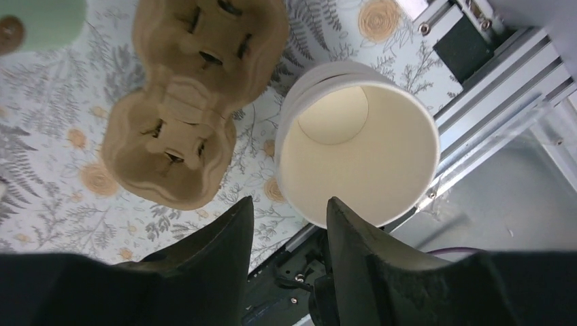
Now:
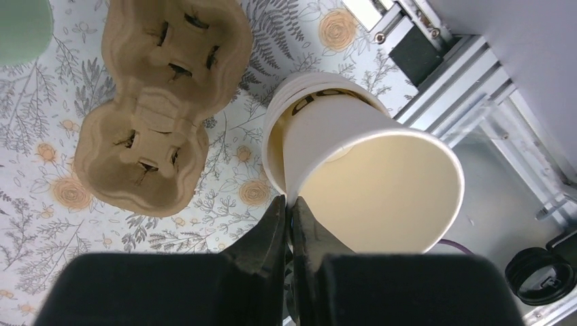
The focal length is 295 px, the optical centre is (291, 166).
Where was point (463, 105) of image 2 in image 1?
[512, 106]
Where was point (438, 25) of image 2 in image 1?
[490, 15]
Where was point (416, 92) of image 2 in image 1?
[461, 89]
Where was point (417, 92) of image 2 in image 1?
[461, 89]
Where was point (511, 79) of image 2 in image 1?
[572, 78]
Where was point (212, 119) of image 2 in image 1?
[240, 111]
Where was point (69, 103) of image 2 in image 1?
[99, 90]
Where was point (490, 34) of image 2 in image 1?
[553, 26]
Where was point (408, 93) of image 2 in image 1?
[452, 90]
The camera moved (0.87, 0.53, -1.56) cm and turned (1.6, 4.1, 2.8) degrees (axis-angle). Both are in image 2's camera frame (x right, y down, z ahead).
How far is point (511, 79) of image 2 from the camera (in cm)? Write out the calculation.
Match in image 1: (572, 78)
Lens distortion: small
Corrected for the turn = (572, 78) rotated by (-1.6, -4.1, -2.8) degrees = (528, 80)
Shift in x = 528 - 511 = 17 px
Pixels from centre = 528 - 291 = 237 px
Depth = (focal length · move right - pixels from centre · move ahead) / shift = (295 · 0.87 - 237 · (-1.56)) / 17 = (256.65 - (-369.72)) / 17 = 626.37 / 17 = 36.8 cm
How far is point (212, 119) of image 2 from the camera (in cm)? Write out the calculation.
Match in image 1: (240, 111)
Lens distortion: small
Corrected for the turn = (240, 111) rotated by (-1.6, -4.1, -2.8) degrees = (216, 122)
Shift in x = 216 - 212 = 4 px, too small to triangulate
Depth by eye ≈ 33.7 cm
